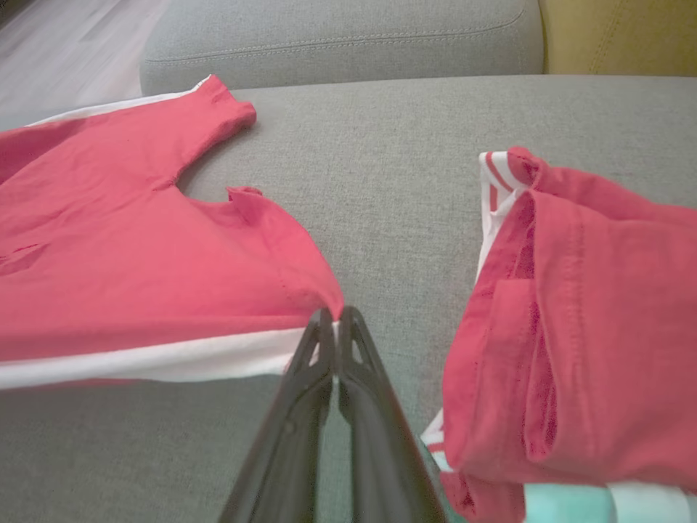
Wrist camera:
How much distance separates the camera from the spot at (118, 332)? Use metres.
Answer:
0.158 m
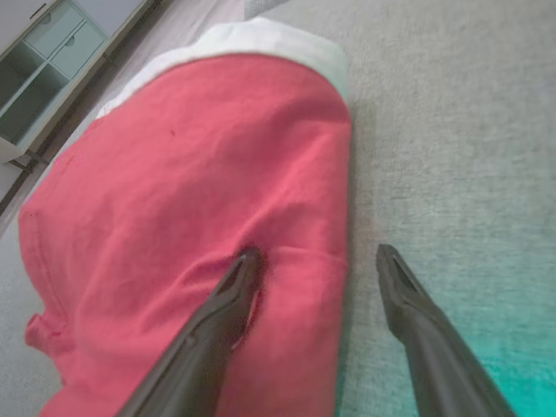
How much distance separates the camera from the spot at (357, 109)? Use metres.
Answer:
0.133 m
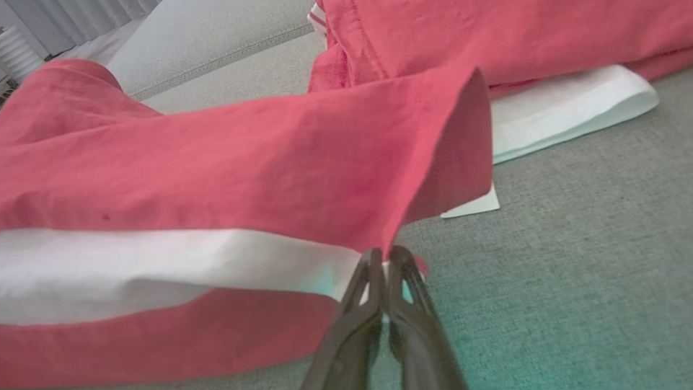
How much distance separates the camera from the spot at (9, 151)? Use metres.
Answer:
0.152 m
